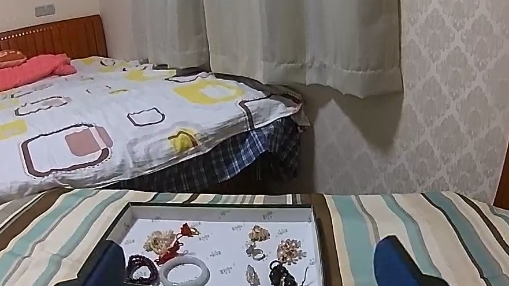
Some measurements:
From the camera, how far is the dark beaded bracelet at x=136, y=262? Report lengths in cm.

Somewhere near 49.6cm.

